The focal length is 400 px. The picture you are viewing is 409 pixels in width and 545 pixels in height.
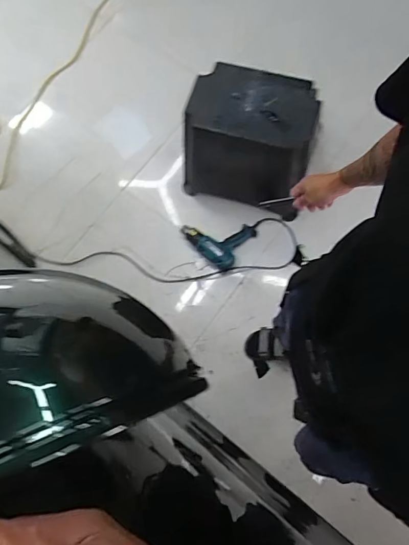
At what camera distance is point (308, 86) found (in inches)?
47.53

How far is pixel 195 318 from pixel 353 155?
0.878 metres

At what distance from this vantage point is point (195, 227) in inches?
59.20

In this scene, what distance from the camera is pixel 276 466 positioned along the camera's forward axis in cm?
126.1

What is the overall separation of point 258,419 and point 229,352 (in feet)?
0.784

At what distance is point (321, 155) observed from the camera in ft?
5.129

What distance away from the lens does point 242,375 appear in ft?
4.532

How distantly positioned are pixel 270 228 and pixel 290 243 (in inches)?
3.63

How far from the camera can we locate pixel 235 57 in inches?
84.23

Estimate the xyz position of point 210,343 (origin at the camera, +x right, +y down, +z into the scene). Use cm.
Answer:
(2.1, 24.8, 141.5)

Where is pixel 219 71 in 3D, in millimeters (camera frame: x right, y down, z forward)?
(47, -620, 1249)

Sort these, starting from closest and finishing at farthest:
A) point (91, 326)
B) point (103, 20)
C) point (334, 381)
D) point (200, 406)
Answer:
1. point (91, 326)
2. point (334, 381)
3. point (200, 406)
4. point (103, 20)

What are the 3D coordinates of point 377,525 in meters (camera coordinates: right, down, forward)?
(0.456, 0.670, 1.068)

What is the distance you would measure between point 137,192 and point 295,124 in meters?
0.648

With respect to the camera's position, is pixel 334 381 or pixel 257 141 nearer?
pixel 334 381

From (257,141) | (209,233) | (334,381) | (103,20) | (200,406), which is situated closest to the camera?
(334,381)

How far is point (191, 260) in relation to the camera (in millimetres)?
1498

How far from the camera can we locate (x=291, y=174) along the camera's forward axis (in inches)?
50.00

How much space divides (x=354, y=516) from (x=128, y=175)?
137.0 cm

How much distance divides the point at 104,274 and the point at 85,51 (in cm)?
100.9

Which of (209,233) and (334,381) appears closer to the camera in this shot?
(334,381)

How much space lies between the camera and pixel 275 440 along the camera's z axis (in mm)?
1303

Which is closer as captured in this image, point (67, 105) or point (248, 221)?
point (248, 221)
